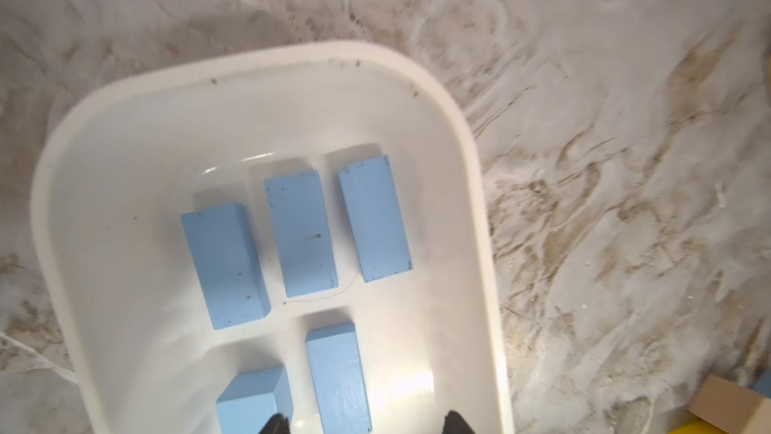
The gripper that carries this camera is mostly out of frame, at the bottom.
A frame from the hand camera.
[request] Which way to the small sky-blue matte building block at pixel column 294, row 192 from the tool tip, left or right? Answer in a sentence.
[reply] Relative to the gripper, the small sky-blue matte building block at pixel column 294, row 192 is on the left.
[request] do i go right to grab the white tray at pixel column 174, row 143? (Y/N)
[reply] N
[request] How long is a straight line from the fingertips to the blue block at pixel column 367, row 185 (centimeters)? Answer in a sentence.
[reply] The gap between the jaw tips and the blue block at pixel column 367, row 185 is about 10.7 centimeters.
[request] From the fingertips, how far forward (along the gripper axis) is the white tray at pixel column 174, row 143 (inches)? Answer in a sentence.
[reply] Projected onto the approach axis, the distance from the fingertips to the white tray at pixel column 174, row 143 comes to 3.0 inches.
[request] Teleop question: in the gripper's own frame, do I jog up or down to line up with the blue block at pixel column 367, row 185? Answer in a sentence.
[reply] In gripper coordinates, pointing straight at the blue block at pixel column 367, row 185 requires the gripper to move up.
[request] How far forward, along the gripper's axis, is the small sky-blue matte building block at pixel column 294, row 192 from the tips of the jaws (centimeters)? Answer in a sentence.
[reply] The along-axis distance from the fingertips to the small sky-blue matte building block at pixel column 294, row 192 works out to 9.1 centimeters.
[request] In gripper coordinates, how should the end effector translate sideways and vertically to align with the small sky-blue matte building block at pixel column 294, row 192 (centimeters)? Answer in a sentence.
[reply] The sideways and vertical offset from the gripper's axis to the small sky-blue matte building block at pixel column 294, row 192 is 3.8 centimeters to the left and 4.6 centimeters up.
